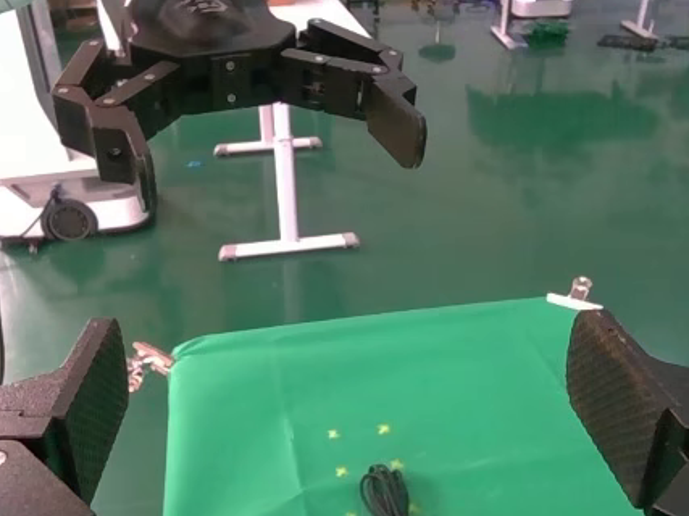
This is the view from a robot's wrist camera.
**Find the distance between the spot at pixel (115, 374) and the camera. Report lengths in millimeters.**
I'd say 136 millimeters.

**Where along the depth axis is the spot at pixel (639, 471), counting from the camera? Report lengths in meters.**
Close to 0.121 meters.

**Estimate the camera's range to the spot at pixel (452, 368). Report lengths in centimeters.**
Looks like 89.5 centimeters.

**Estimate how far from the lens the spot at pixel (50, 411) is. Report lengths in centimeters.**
I'd estimate 10.8 centimeters.

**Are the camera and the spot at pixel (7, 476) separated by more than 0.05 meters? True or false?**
true

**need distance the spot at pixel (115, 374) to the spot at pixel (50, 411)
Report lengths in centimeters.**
Approximately 2.8 centimeters.

